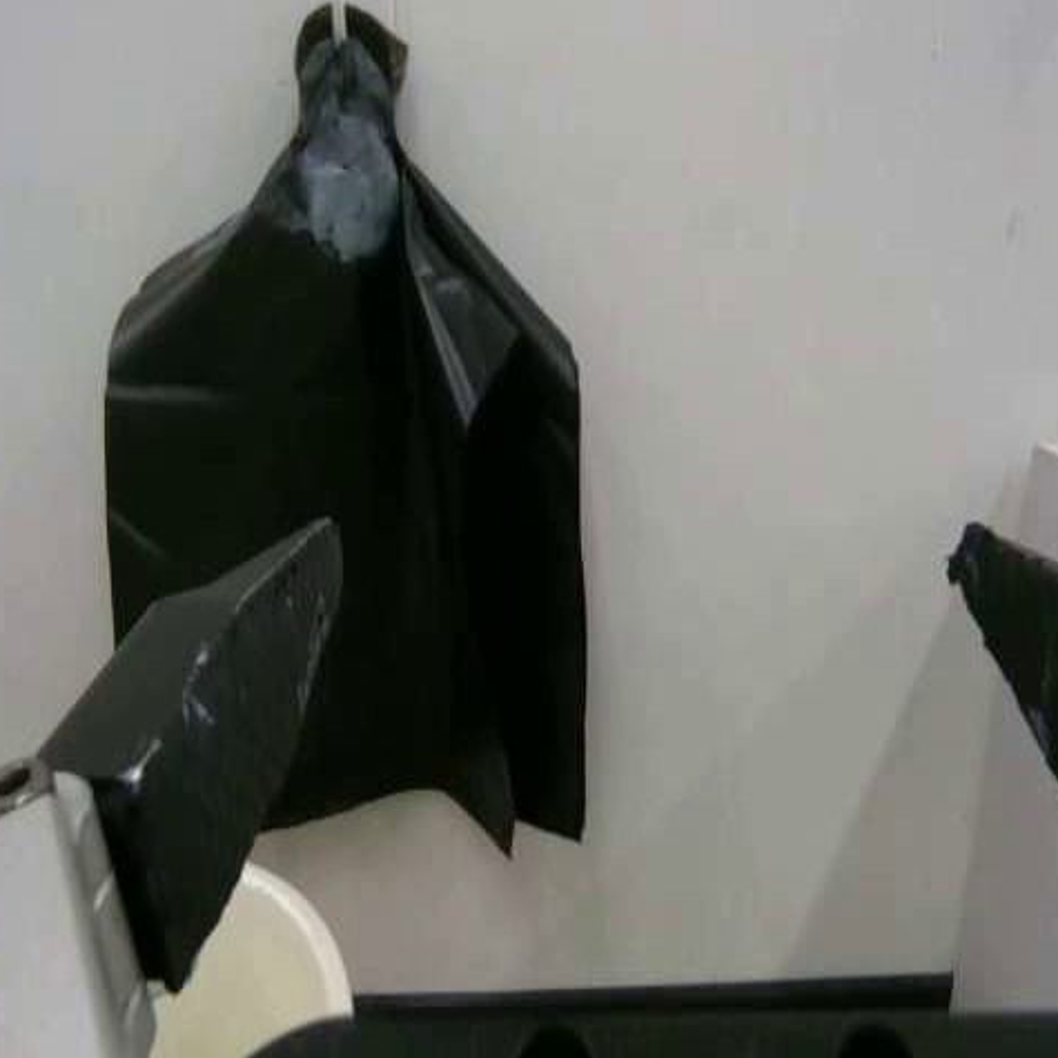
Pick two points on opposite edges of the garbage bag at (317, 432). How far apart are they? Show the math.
True span ≈ 29.1 cm
Edge pixels: (105, 438), (577, 425)
Apparent span = √((577 − 105)² + (438 − 425)²) = 472 px
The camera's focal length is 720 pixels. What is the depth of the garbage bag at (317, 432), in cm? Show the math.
Distance = focal length × true span ÷ apparent span = 720 × 29.1 ÷ 472 = 44.4 cm
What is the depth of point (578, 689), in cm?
49.7
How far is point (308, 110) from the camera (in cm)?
43.1
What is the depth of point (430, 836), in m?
0.590
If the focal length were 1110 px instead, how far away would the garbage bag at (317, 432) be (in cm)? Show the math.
Distance = focal length × true span ÷ apparent span = 1110 × 29.1 ÷ 472 = 68.4 cm
